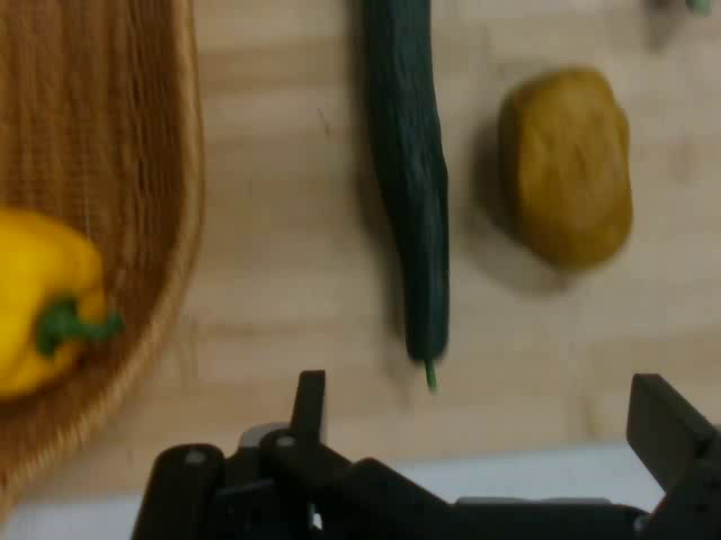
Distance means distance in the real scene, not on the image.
The point at 702,336 lies at a distance from the point at 54,523 of about 31.8 cm.
The z-distance from the camera to the point at 97,397 is 27.3 cm.
As the crow flies, the point at 699,133 to the point at 97,397 is 30.5 cm.
The depth of the point at 702,336 is 33.0 cm.
The point at 699,133 sits 34.1 cm from the camera.
The extra depth of the point at 11,95 over the point at 575,222 is 5.3 cm.
Judging by eye, the point at 54,523 is 31.9 cm from the camera.
Looking through the camera, the point at 189,419 is about 32.6 cm away.
